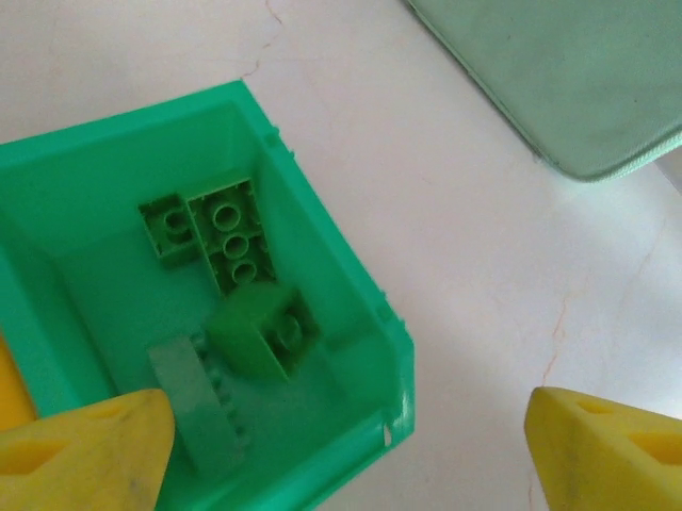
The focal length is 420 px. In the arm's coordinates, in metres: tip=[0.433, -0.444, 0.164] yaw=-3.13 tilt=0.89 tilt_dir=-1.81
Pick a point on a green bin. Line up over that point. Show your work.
Green bin: at (320, 229)
Spot straight below the gripper: (273, 425)
Error right in the picture ~ 0.006 m
Error up in the picture ~ 0.074 m
Picture right, in the arm's axes = (cos(yaw), sin(yaw)) = (cos(-3.13), sin(-3.13)) = (-1.000, -0.012)
Picture up, in the arm's axes = (-sin(yaw), cos(yaw)) = (0.012, -1.000)
Move = error right * picture right + error up * picture up = 0.006 * (-1.000, -0.012) + 0.074 * (0.012, -1.000) = (-0.005, -0.074) m
New position = tip + move = (0.433, -0.444) + (-0.005, -0.074) = (0.428, -0.518) m
Length of the move = sqrt((-0.005)**2 + (-0.074)**2) = 0.074 m
Lined up already (within 0.02 m)? 0.074 >= 0.02, so no
